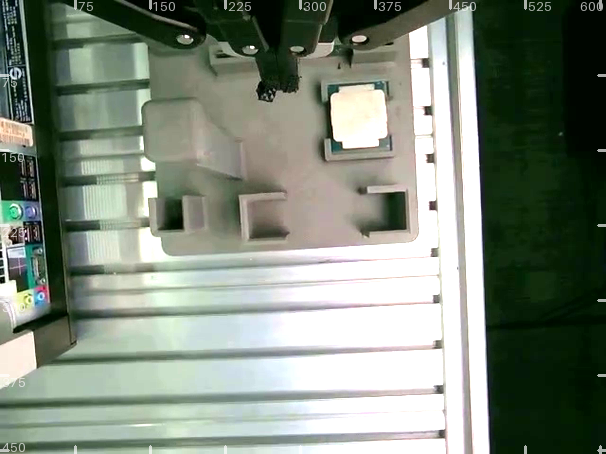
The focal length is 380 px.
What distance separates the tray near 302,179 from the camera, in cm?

Approx. 31.3 centimetres

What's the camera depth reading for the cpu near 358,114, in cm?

Approx. 29.4 centimetres

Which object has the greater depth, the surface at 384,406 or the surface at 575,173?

The surface at 575,173

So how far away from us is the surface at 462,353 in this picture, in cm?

Approx. 32.2 centimetres

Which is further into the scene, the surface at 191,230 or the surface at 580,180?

The surface at 580,180

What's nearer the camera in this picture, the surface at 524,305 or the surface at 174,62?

The surface at 174,62

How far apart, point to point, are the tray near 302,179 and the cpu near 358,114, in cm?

Approx. 6.8 centimetres

